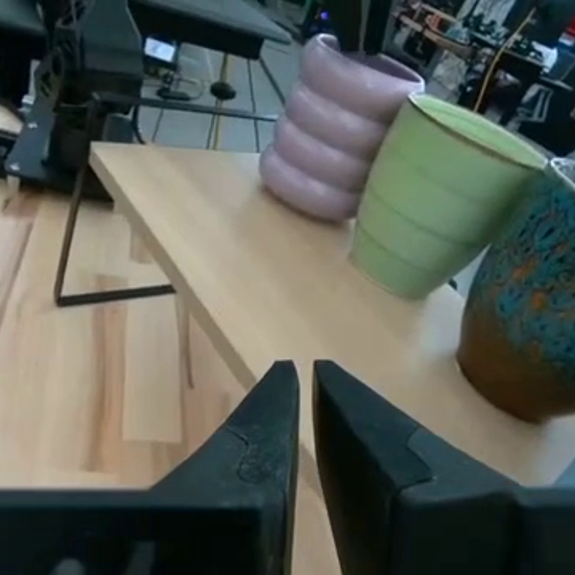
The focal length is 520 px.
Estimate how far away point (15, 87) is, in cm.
82.2
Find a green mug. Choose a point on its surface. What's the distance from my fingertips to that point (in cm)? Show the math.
Where the fingertips would meet: pixel (308, 378), depth: about 10.9 cm
Green mug: pixel (457, 168), depth: about 26.4 cm
Ahead = object depth - fingertip depth = 26.4 - 10.9 = 15.5 cm
Right of the fingertips: about 9.1 cm
Down from the fingertips: about -8.1 cm
Distance = sqrt(ahead^2 + right^2 + down^2) = sqrt(15.5^2 + 9.1^2 + (-8.1)^2) = 19.7 cm
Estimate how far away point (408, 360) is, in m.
0.277
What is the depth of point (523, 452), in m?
0.249
